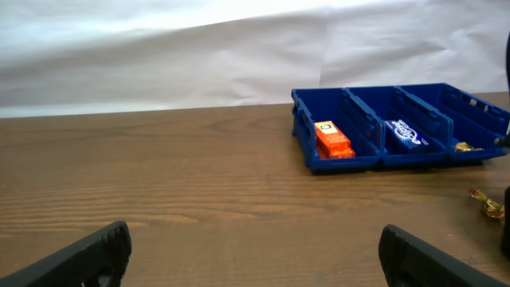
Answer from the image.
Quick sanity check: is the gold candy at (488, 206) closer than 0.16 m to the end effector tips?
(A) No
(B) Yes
A
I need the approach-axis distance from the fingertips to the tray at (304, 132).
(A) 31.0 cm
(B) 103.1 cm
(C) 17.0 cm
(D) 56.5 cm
A
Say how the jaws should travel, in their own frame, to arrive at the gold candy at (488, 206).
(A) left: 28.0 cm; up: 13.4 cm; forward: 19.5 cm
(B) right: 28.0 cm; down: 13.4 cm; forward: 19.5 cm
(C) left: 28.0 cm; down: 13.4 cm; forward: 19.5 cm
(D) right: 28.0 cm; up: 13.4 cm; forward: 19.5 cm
B
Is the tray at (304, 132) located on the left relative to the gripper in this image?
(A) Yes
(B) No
B
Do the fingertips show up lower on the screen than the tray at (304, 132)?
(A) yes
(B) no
A
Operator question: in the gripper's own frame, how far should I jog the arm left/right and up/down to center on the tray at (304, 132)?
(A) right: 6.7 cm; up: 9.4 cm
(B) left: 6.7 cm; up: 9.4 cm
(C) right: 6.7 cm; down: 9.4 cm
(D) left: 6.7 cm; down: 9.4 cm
C
